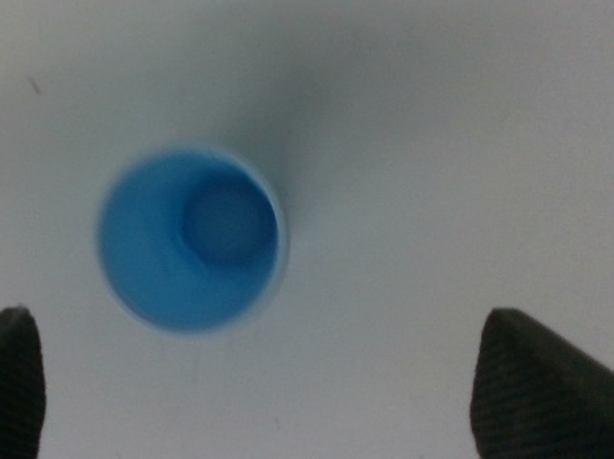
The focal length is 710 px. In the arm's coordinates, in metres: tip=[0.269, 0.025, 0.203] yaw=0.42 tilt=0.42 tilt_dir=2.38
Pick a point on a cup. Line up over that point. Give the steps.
Cup: at (190, 238)
Spot straight below the gripper: (309, 268)
Offset right in the image ≈ -0.052 m
Offset up in the image ≈ 0.013 m
Image right, in the arm's axes = (cos(yaw), sin(yaw)) = (cos(0.42), sin(0.42)) = (0.913, 0.408)
Image up, in the arm's axes = (-sin(yaw), cos(yaw)) = (-0.408, 0.913)
Move = offset right · image right + offset up · image up = -0.052 · (0.913, 0.408) + 0.013 · (-0.408, 0.913) = (-0.053, -0.009) m
New position = tip + move = (0.269, 0.025) + (-0.053, -0.009) = (0.216, 0.016) m
Length of the move = √((-0.053)² + (-0.009)²) = 0.054 m
Lined up before the move (within 0.02 m)? 0.054 ≥ 0.02, so no
